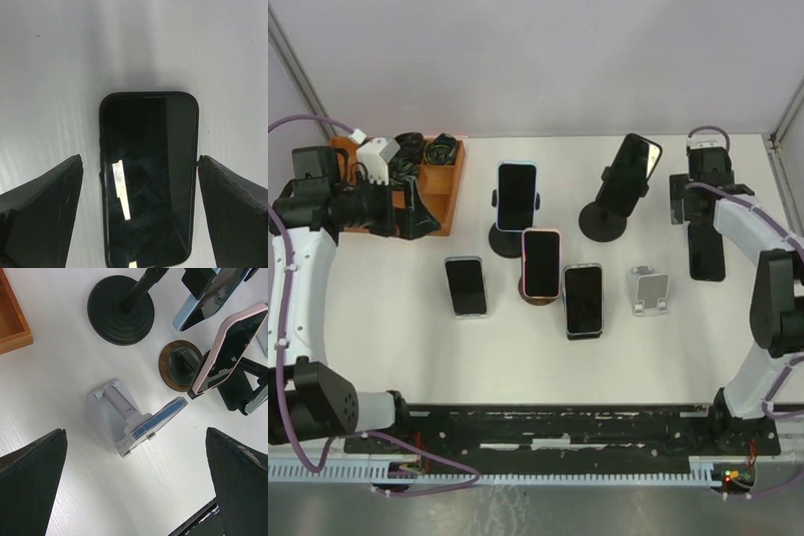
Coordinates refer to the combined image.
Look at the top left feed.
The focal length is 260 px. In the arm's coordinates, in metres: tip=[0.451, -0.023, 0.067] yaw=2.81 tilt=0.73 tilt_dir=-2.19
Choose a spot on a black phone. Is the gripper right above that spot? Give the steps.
Black phone: pixel (148, 179)
Going straight down, the gripper lands at: (123, 141)
Gap right in the picture ≈ 0.020 m
Gap up in the picture ≈ -0.033 m
Picture right, in the arm's axes = (cos(yaw), sin(yaw)) = (cos(2.81), sin(2.81)) = (-0.946, 0.326)
Picture up, in the arm's axes = (-sin(yaw), cos(yaw)) = (-0.326, -0.946)
Move = gap right × picture right + gap up × picture up = 0.020 × (-0.946, 0.326) + (-0.033) × (-0.326, -0.946) = (-0.008, 0.038) m
New position = tip + move = (0.451, -0.023) + (-0.008, 0.038) = (0.443, 0.015) m
Distance to move = √((-0.008)² + 0.038²) = 0.039 m
Lined up (within 0.02 m)? 0.039 ≥ 0.02, so no
